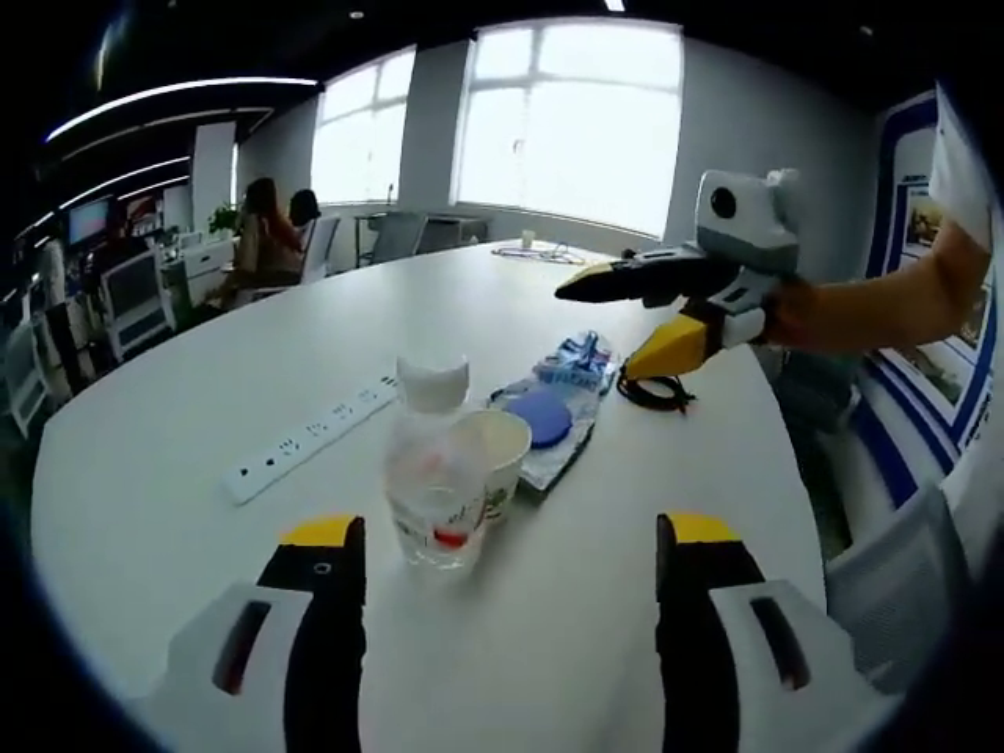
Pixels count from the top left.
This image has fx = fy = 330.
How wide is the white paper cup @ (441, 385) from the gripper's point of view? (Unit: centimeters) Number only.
3.0
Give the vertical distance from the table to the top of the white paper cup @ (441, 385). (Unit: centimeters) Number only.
18.0
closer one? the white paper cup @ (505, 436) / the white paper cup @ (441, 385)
white paper cup @ (441, 385)
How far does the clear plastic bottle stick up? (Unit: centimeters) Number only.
17.6
